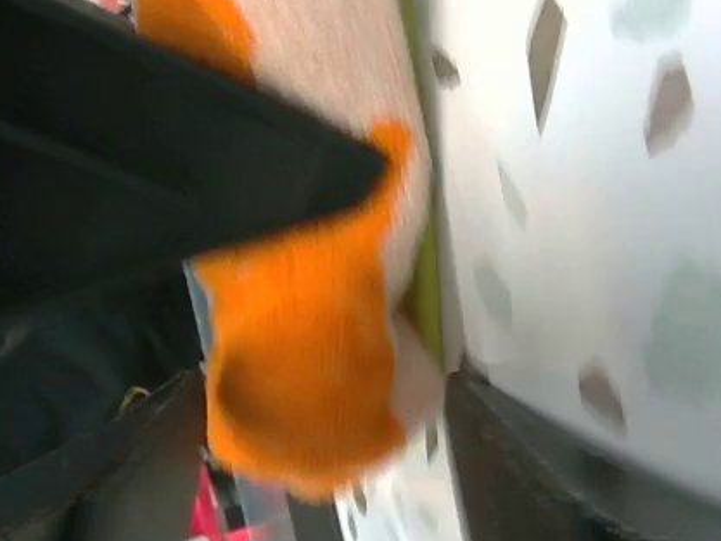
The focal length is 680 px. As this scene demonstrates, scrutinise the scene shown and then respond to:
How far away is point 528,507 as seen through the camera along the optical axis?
0.295 ft

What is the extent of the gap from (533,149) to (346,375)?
0.191 feet

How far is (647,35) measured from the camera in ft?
0.263

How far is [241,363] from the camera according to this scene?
0.139 m

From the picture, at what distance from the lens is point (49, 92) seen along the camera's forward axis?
0.117 m

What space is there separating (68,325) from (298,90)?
0.976 metres

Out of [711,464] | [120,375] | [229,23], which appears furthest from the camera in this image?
[120,375]

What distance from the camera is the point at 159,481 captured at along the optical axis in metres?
0.107

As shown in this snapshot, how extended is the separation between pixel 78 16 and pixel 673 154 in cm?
9.3

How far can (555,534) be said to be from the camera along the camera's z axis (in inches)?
3.13

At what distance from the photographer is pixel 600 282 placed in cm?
9.7

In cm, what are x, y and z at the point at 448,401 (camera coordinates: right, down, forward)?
(2.0, 3.0, 15.3)

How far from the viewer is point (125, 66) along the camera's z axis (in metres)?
0.118

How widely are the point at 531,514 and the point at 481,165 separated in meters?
0.060

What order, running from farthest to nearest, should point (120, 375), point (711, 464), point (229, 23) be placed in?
point (120, 375) > point (229, 23) > point (711, 464)

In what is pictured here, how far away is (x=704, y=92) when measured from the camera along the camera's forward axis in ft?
0.244

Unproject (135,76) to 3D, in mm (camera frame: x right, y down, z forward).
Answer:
(-39, -34, 118)

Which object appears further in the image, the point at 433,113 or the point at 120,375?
the point at 120,375

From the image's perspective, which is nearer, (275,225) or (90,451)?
(90,451)

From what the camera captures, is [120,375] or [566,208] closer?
[566,208]

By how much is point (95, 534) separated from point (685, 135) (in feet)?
0.271

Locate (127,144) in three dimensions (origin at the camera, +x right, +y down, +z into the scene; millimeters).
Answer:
(-42, -23, 122)

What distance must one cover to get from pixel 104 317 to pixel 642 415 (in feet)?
3.327
